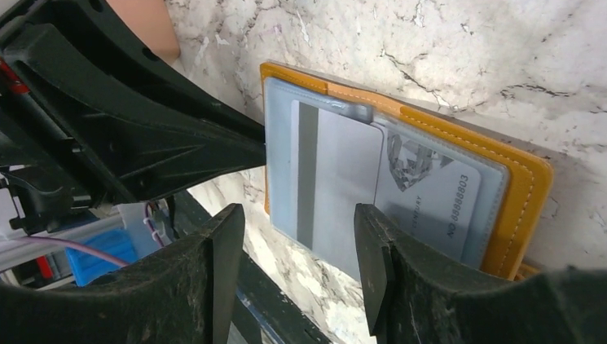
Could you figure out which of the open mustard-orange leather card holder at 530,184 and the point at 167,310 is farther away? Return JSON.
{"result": "open mustard-orange leather card holder at 530,184"}
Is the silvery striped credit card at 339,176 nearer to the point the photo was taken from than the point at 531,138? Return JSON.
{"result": false}
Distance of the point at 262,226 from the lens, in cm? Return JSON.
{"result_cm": 27.3}
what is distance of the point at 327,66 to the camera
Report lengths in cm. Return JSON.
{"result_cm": 16.7}
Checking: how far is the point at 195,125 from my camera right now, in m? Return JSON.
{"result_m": 0.187}
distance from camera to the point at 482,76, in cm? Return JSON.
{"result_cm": 11.4}
